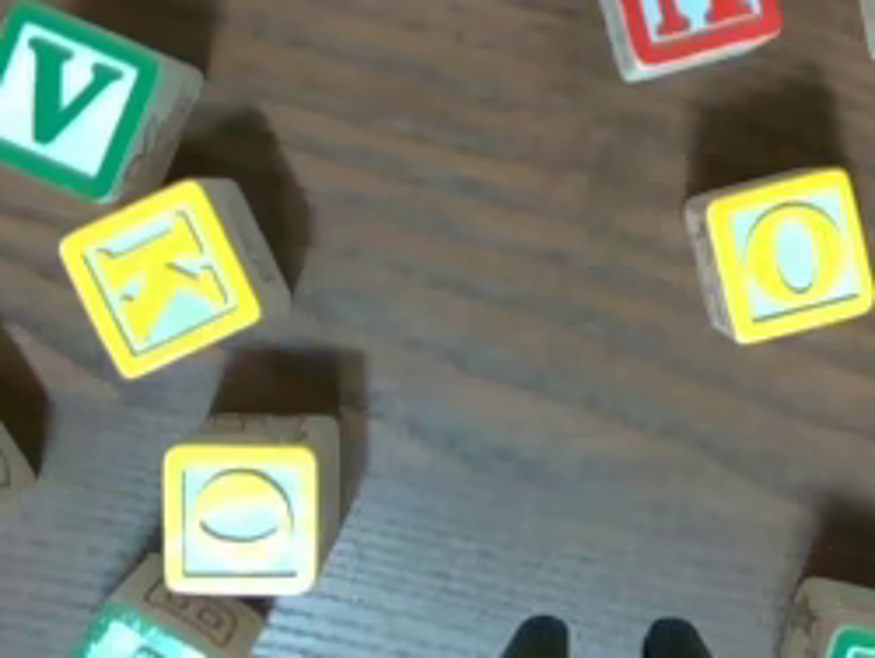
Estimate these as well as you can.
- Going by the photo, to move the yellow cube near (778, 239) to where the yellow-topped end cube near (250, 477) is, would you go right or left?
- left
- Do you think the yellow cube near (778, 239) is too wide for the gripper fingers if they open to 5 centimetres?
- nope
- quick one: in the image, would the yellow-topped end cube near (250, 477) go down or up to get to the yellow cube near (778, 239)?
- up
